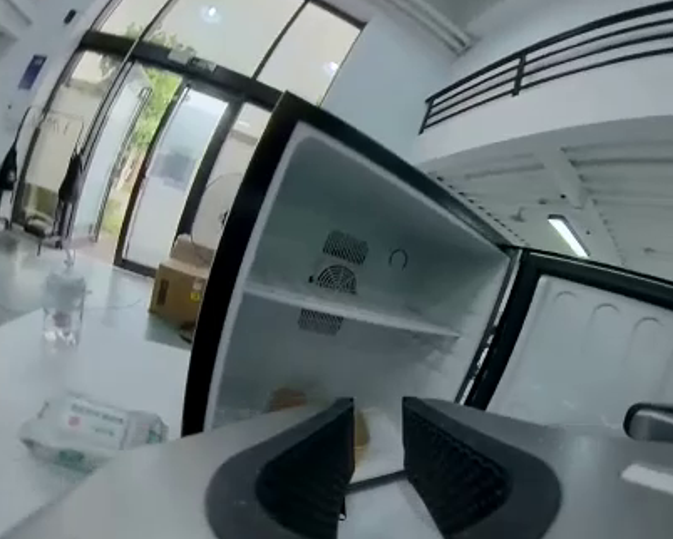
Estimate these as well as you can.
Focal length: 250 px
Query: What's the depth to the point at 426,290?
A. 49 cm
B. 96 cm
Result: A.
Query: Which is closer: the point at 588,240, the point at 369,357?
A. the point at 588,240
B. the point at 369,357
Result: B.
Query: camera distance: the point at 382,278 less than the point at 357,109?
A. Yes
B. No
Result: A.
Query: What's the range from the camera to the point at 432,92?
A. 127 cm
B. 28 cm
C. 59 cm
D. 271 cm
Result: D.
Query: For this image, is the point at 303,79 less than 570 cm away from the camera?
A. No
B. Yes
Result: B.
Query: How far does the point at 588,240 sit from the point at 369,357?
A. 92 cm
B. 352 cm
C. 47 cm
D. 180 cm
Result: B.
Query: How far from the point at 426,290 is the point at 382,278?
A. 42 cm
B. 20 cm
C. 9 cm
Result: C.
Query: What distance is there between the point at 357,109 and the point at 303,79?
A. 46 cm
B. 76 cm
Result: B.
